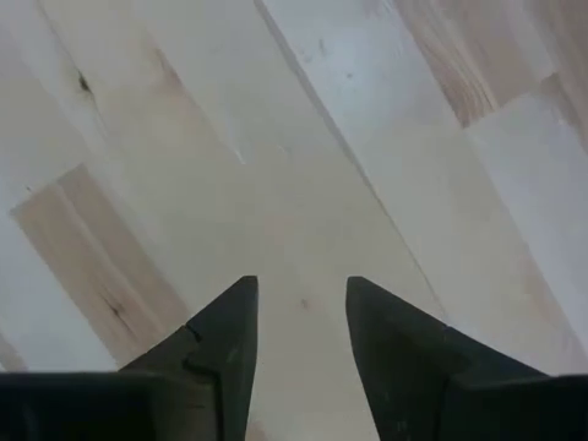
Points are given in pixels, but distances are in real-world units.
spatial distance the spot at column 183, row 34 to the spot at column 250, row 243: 8.8 cm
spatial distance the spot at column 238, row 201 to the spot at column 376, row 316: 9.5 cm
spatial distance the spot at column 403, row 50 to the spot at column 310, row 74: 3.8 cm
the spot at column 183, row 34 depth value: 15.5 cm
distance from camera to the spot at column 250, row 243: 16.7 cm
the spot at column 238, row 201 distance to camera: 16.5 cm
